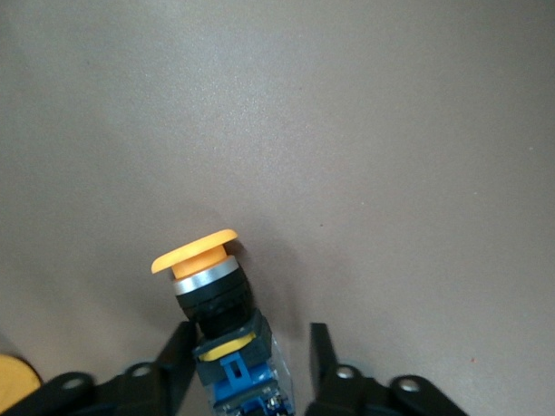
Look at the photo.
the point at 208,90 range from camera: 17.0 centimetres.
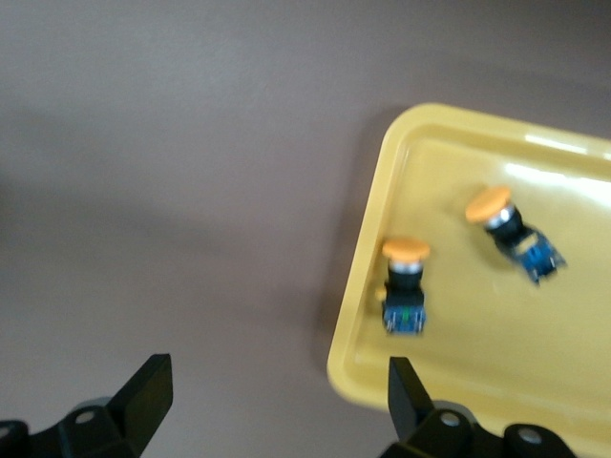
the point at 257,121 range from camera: 31.6 centimetres.
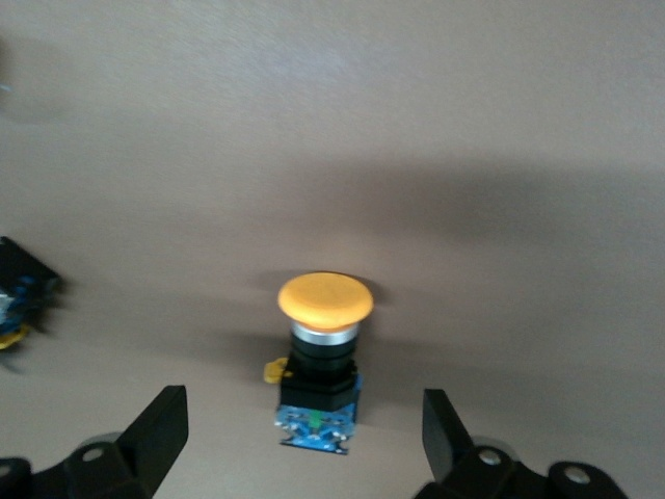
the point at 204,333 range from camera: 20.0 centimetres.
